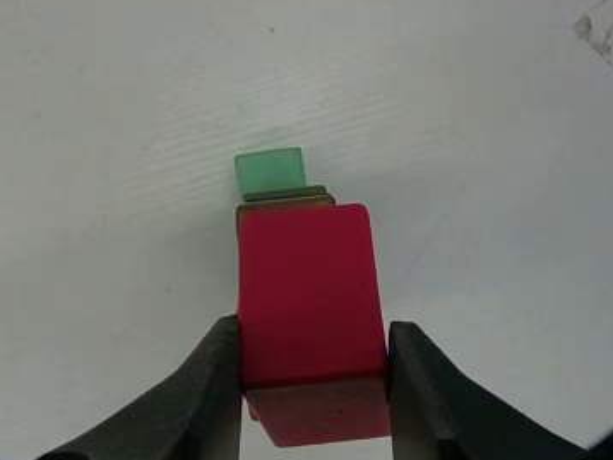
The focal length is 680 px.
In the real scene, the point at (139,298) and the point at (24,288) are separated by five centimetres, point to point.
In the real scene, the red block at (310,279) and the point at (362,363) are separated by two centimetres, point to point.
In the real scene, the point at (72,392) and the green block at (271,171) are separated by fourteen centimetres, point to point.
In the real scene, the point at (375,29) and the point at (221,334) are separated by twenty-three centimetres, point to point.
